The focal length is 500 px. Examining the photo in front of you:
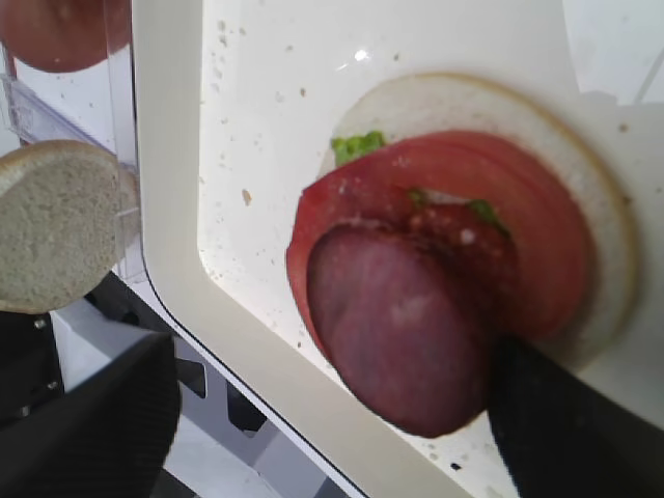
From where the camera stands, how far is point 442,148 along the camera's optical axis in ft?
0.377

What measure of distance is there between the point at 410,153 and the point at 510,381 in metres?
0.055

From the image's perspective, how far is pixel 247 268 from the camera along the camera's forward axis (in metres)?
0.231

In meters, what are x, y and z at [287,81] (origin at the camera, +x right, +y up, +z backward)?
(-0.016, 0.052, -0.173)

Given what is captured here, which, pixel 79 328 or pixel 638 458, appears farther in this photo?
pixel 79 328

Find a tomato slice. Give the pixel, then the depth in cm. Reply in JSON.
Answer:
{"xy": [550, 213], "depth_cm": 10.9}

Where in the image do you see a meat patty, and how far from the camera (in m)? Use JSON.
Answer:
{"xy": [399, 332], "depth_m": 0.117}

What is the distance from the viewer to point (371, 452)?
0.658 feet

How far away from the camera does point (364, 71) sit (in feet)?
0.496

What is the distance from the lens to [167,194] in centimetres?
22.5

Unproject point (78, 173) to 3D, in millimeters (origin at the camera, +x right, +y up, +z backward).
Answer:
(-116, 27, -230)

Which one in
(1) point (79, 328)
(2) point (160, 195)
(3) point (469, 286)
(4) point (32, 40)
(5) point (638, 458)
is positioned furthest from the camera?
(1) point (79, 328)

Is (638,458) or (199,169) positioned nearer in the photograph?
(638,458)

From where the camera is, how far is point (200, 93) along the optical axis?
0.206m

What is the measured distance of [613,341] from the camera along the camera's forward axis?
0.132 meters

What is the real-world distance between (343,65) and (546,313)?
0.302ft

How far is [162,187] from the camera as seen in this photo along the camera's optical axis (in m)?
0.221

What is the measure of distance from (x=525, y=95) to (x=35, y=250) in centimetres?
21.6
